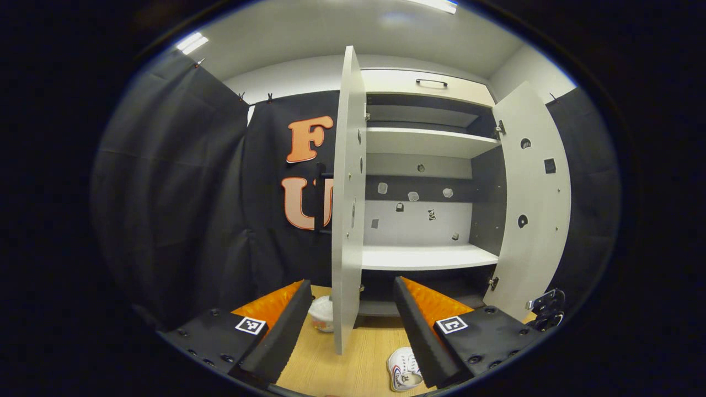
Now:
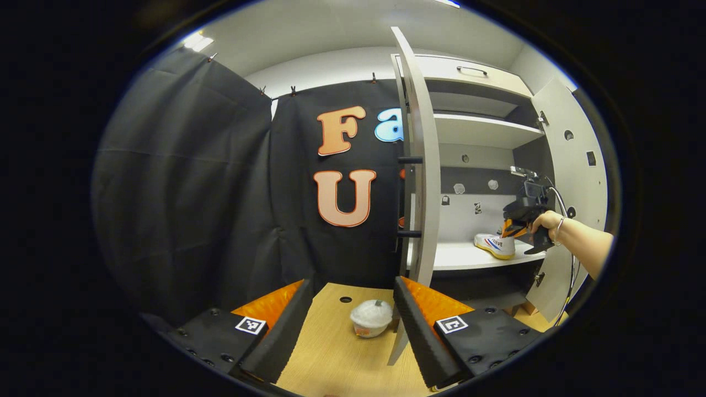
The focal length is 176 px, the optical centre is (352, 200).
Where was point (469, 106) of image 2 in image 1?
[431, 117]
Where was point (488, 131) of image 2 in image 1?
[444, 142]
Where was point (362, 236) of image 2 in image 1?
[323, 238]
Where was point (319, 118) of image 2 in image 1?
[290, 126]
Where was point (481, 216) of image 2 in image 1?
[435, 222]
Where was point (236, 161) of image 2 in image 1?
[212, 166]
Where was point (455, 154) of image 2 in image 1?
[410, 164]
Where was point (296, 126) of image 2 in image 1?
[269, 133]
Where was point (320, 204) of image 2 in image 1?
[287, 208]
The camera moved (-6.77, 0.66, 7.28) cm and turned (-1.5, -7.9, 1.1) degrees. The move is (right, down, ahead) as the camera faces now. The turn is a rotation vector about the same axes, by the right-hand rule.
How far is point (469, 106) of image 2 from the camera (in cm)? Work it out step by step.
Match in image 1: (431, 117)
Lens distortion: too large to triangulate
Depth ≈ 55.6 cm
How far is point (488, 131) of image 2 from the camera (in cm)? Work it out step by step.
Match in image 1: (444, 142)
Lens distortion: too large to triangulate
Depth ≈ 45.0 cm
